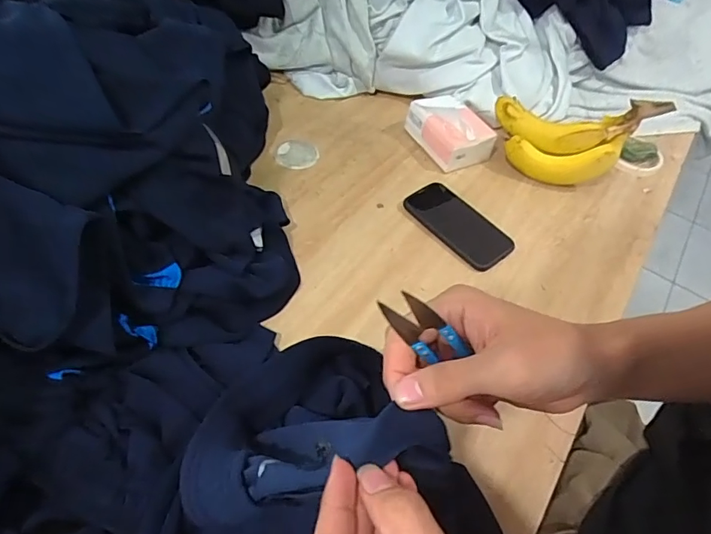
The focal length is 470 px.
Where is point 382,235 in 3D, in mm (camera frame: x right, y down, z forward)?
(36, -43, 635)

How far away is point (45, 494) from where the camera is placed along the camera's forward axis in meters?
0.34

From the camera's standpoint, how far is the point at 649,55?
3.008ft

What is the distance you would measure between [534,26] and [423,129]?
0.33 m

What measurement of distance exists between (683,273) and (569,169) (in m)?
1.77

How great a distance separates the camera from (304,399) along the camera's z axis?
41.5cm

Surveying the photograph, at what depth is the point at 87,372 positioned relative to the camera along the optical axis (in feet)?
1.36

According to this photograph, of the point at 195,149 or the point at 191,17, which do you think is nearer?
the point at 195,149

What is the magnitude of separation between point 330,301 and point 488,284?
0.673 feet

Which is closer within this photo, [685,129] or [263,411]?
[263,411]

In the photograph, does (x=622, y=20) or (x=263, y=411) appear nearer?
(x=263, y=411)

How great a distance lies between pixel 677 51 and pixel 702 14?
8.2cm

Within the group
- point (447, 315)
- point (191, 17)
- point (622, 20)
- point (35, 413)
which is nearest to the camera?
point (447, 315)

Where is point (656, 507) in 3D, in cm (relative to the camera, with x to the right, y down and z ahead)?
(21.2, 17.0, 33.1)

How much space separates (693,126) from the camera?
856 mm

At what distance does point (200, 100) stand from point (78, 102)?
0.390 ft

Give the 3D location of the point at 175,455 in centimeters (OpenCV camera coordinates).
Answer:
(-14.9, 15.7, 38.9)

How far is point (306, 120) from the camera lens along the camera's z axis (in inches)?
31.28

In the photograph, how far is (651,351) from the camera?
30.1cm

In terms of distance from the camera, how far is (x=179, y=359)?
452mm

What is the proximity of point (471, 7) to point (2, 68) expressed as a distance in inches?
27.01

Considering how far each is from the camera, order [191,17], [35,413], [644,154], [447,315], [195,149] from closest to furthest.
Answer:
[447,315]
[35,413]
[195,149]
[191,17]
[644,154]

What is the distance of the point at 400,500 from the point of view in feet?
0.69
